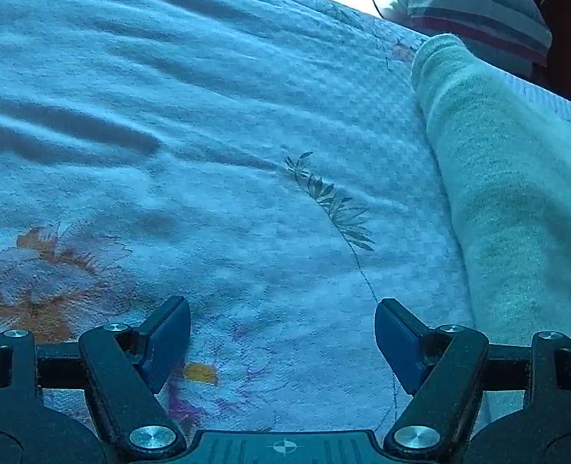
Input: How far does pixel (407, 75) lie from the point of view of this shot?
Output: 335 mm
Input: Estimate the distance that separates pixel (558, 76) and pixel (209, 393).
Output: 1582 mm
Input: In this image, is pixel (558, 76) over 3000 mm away from the camera?
Output: no
Input: Looking at this photo, what's the depth of pixel (450, 87)?
Output: 265 mm
